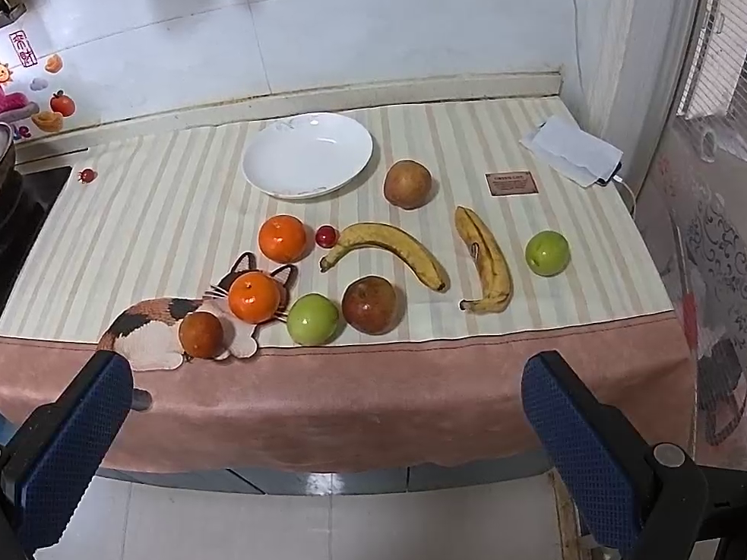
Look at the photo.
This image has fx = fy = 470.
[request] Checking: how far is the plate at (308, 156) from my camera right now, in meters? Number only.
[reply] 0.761
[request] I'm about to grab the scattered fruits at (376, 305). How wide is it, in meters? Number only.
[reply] 0.061
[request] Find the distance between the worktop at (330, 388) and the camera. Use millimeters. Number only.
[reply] 495
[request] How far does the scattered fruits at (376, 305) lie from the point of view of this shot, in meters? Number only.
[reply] 0.515
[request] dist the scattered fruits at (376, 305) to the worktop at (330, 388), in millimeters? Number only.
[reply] 106
